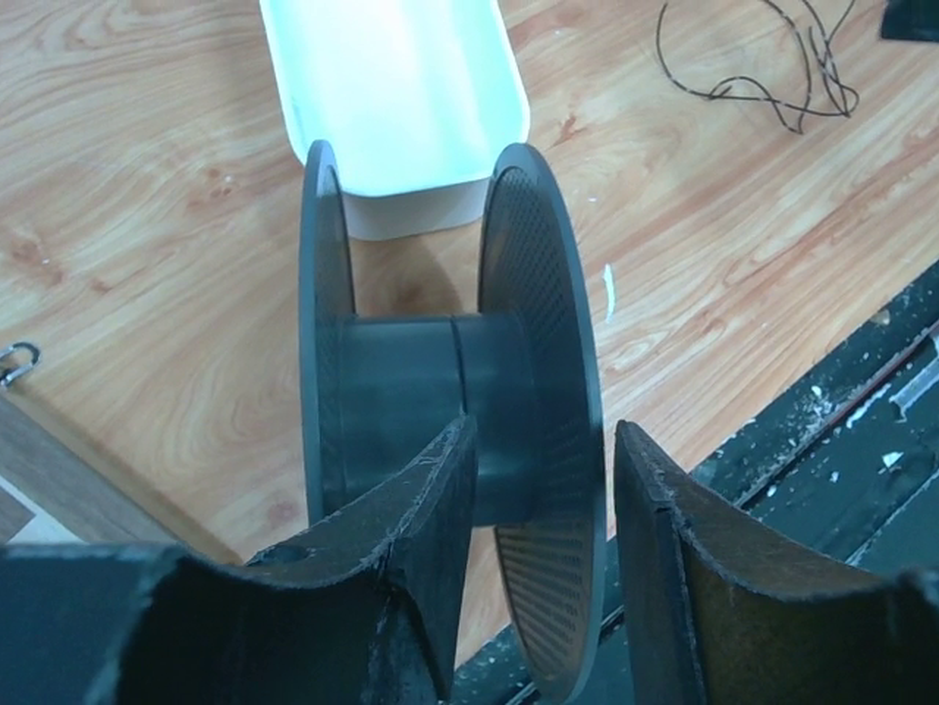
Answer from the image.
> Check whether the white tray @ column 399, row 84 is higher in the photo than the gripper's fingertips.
Yes
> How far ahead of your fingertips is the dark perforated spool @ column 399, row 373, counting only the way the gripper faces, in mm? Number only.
32
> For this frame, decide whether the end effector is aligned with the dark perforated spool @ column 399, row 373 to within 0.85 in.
No
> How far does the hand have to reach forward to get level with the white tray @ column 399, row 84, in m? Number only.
0.259
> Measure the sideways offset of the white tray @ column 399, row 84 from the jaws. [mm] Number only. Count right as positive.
-84
